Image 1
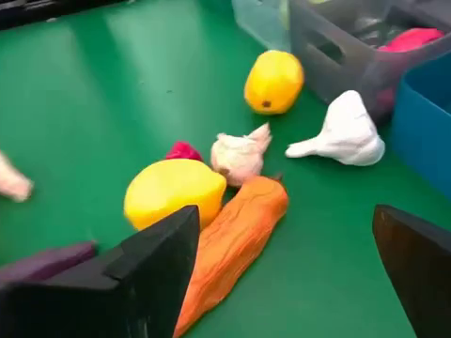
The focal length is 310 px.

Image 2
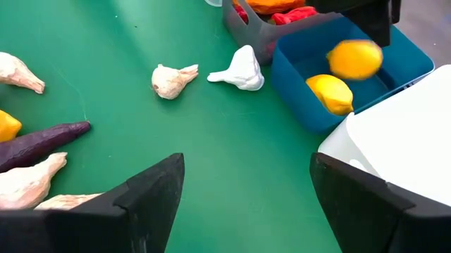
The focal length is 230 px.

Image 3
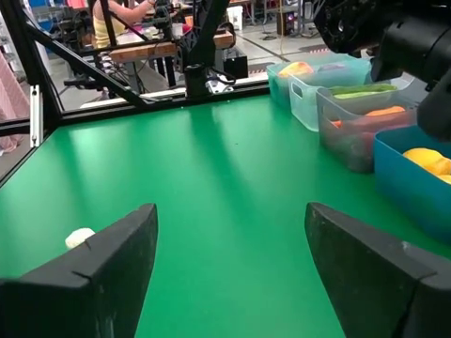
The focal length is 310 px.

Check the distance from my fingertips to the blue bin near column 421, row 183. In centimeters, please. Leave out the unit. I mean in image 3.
26.3
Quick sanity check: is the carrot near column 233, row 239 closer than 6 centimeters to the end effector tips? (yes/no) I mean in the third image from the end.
No.
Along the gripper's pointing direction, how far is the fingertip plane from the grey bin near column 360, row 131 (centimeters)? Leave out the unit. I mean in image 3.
27.0
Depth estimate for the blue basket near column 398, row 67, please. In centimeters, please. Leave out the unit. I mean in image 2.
33.7
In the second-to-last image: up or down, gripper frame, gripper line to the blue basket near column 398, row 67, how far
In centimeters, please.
1.9 up
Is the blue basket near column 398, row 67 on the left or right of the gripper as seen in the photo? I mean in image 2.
right
